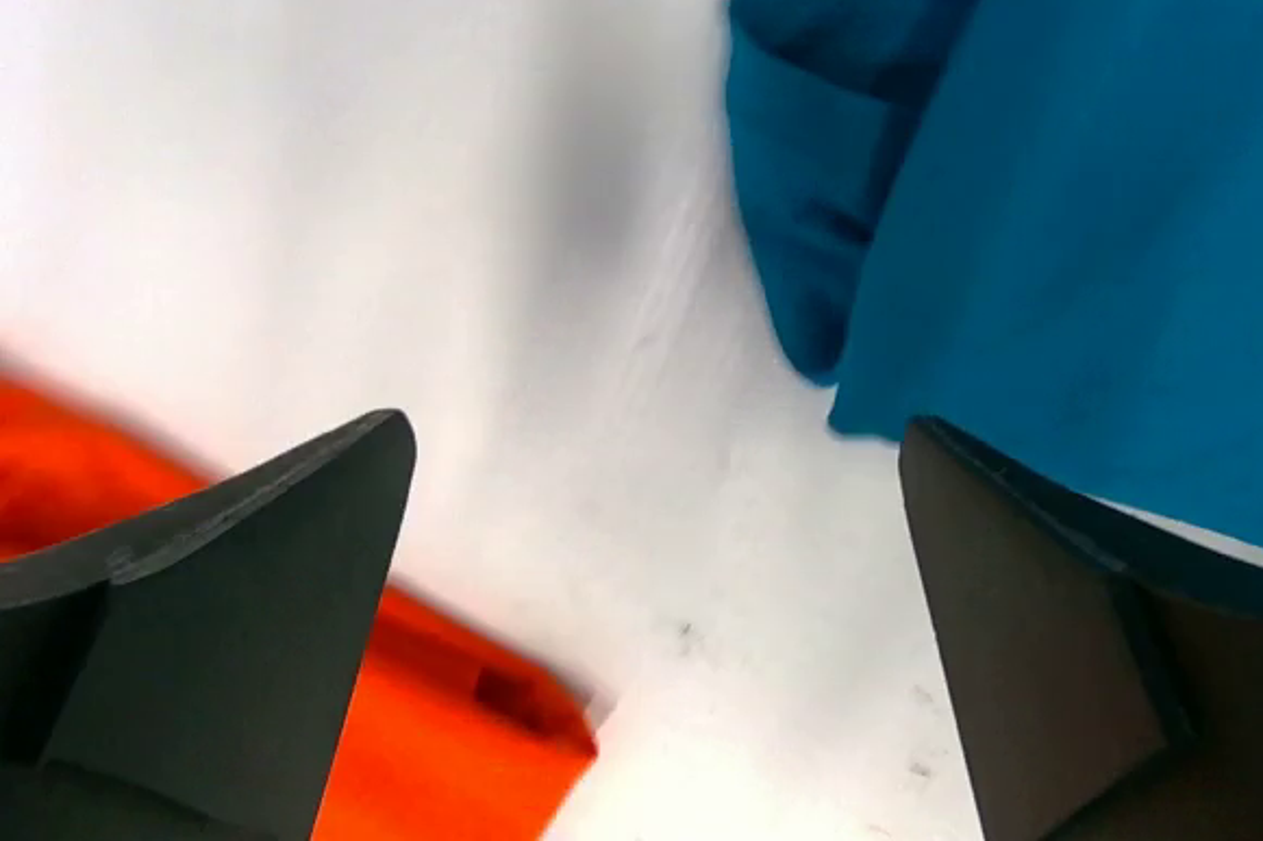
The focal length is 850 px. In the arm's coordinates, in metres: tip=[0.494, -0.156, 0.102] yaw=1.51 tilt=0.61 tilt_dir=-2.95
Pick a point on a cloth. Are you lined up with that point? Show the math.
Cloth: at (1059, 64)
Spot straight below the gripper: (711, 321)
Offset right in the picture ≈ 0.073 m
Offset up in the picture ≈ 0.063 m
Picture right, in the arm's axes = (cos(yaw), sin(yaw)) = (cos(1.51), sin(1.51)) = (0.061, 0.998)
Picture up, in the arm's axes = (-sin(yaw), cos(yaw)) = (-0.998, 0.061)
Move = offset right * picture right + offset up * picture up = 0.073 * (0.061, 0.998) + 0.063 * (-0.998, 0.061) = (-0.058, 0.077) m
New position = tip + move = (0.494, -0.156) + (-0.058, 0.077) = (0.436, -0.079) m
Distance to move = sqrt((-0.058)^2 + 0.077^2) = 0.096 m
Lined up (within 0.02 m)? 0.096 >= 0.02, so no
